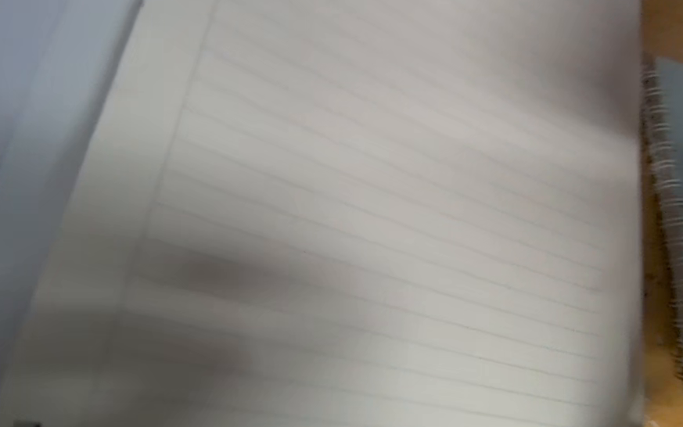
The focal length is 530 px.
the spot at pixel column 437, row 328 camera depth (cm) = 16.8
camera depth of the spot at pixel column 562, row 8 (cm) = 21.6
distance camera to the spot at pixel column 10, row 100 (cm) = 14.3
